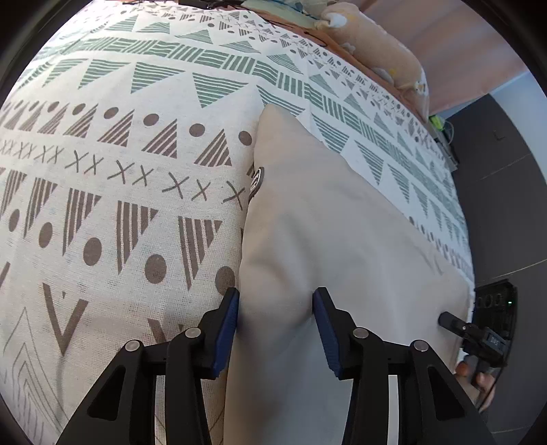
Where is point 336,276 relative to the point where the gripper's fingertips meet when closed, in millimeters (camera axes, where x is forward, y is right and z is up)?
(7, 43, 8)

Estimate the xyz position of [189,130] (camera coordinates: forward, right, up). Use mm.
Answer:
(144, -68, 86)

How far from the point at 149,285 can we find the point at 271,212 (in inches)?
3.30

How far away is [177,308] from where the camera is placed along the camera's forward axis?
106 mm

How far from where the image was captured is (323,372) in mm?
113

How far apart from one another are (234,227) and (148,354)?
9.4 cm

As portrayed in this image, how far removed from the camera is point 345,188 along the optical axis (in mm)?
172

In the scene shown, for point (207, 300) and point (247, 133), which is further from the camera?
point (247, 133)

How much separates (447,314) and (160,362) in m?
0.309

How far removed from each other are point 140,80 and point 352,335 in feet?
0.867

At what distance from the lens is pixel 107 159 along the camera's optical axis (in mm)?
107

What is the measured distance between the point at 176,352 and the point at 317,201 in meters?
0.125

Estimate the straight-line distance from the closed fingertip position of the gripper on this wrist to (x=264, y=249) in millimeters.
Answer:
33

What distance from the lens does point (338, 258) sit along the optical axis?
142 mm

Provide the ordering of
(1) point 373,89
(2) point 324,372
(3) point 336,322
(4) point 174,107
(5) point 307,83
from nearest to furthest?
(3) point 336,322, (2) point 324,372, (4) point 174,107, (5) point 307,83, (1) point 373,89

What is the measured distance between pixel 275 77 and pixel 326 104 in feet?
0.282

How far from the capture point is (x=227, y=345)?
0.080 m

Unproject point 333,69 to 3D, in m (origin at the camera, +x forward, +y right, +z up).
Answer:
(0.346, 0.134, 0.381)

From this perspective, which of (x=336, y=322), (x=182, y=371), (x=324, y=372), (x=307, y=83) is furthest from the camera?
(x=307, y=83)

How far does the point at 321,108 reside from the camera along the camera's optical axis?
248 millimetres

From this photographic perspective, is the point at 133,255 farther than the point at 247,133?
No

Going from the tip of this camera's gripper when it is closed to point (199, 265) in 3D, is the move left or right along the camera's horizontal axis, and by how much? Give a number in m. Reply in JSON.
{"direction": "left", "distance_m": 0.045}

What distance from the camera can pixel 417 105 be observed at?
0.622m

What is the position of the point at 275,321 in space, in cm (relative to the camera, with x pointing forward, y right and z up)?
(10.5, 0.1, -4.4)

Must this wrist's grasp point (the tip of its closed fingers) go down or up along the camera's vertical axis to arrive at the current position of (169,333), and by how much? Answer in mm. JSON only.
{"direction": "down", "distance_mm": 20}

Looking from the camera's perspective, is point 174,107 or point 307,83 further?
point 307,83

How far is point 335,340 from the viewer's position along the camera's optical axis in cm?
7.4
